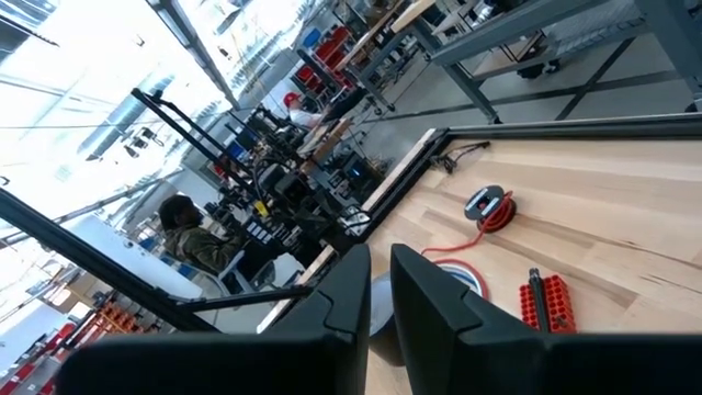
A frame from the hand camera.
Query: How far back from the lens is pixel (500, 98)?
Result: roughly 267 cm
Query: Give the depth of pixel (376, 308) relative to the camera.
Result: roughly 48 cm
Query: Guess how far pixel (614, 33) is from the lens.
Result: roughly 127 cm
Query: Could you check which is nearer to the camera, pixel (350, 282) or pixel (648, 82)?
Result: pixel (350, 282)
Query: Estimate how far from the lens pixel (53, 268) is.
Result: roughly 411 cm
